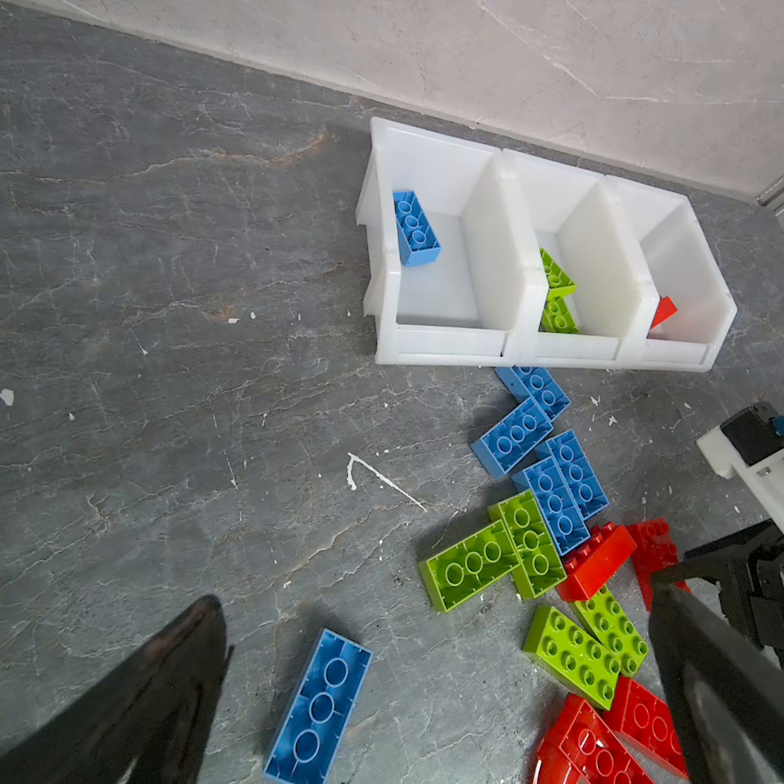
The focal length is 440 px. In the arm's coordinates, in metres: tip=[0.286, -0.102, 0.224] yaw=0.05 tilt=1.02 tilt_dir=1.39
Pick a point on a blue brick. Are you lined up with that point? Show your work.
Blue brick: at (317, 714)
Where the gripper would land if lowered vertically: (325, 632)
Gap right in the picture ≈ 0.001 m
Gap up in the picture ≈ -0.036 m
Picture right, in the arm's axes = (cos(yaw), sin(yaw)) = (cos(0.05), sin(0.05)) = (0.999, 0.050)
Picture up, in the arm's axes = (-sin(yaw), cos(yaw)) = (-0.050, 0.999)
Move = gap right · picture right + gap up · picture up = 0.001 · (0.999, 0.050) + (-0.036) · (-0.050, 0.999) = (0.003, -0.036) m
New position = tip + move = (0.286, -0.102) + (0.003, -0.036) = (0.289, -0.138) m
Distance to move = √(0.003² + (-0.036)²) = 0.036 m
Lined up (within 0.02 m)? 0.036 ≥ 0.02, so no
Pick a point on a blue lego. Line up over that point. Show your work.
Blue lego: at (417, 240)
Where the gripper would land if lowered vertically: (325, 632)
Gap right in the picture ≈ 0.044 m
Gap up in the picture ≈ 0.280 m
Picture right, in the arm's axes = (cos(yaw), sin(yaw)) = (cos(0.05), sin(0.05)) = (0.999, 0.050)
Picture up, in the arm's axes = (-sin(yaw), cos(yaw)) = (-0.050, 0.999)
Move = gap right · picture right + gap up · picture up = 0.044 · (0.999, 0.050) + 0.280 · (-0.050, 0.999) = (0.030, 0.282) m
New position = tip + move = (0.286, -0.102) + (0.030, 0.282) = (0.316, 0.180) m
Distance to move = √(0.030² + 0.282²) = 0.284 m
Lined up to begin with (within 0.02 m)? 0.284 ≥ 0.02, so no
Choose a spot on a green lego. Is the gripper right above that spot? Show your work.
Green lego: at (561, 646)
Where the gripper would land if lowered vertically: (325, 632)
Gap right in the picture ≈ 0.161 m
Gap up in the picture ≈ -0.009 m
Picture right, in the arm's axes = (cos(yaw), sin(yaw)) = (cos(0.05), sin(0.05)) = (0.999, 0.050)
Picture up, in the arm's axes = (-sin(yaw), cos(yaw)) = (-0.050, 0.999)
Move = gap right · picture right + gap up · picture up = 0.161 · (0.999, 0.050) + (-0.009) · (-0.050, 0.999) = (0.161, -0.001) m
New position = tip + move = (0.286, -0.102) + (0.161, -0.001) = (0.447, -0.103) m
Distance to move = √(0.161² + (-0.001)²) = 0.161 m
Lined up (within 0.02 m)? 0.161 ≥ 0.02, so no
